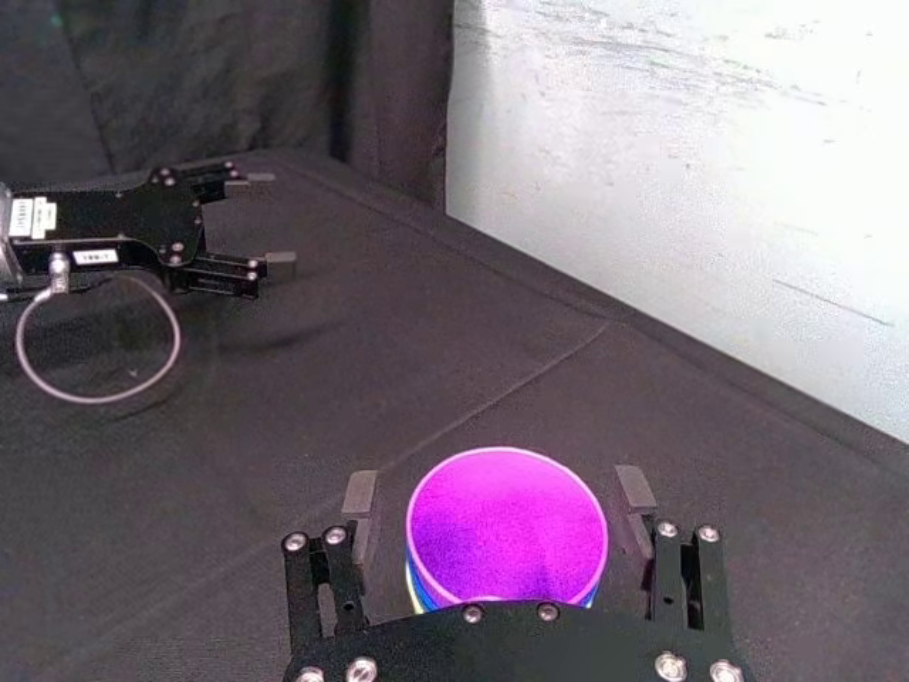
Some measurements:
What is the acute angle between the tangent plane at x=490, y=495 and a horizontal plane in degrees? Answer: 46 degrees
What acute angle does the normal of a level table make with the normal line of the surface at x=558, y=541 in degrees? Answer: 53 degrees
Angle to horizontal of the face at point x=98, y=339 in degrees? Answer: 0 degrees
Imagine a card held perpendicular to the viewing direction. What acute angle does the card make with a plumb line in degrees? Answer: 36 degrees
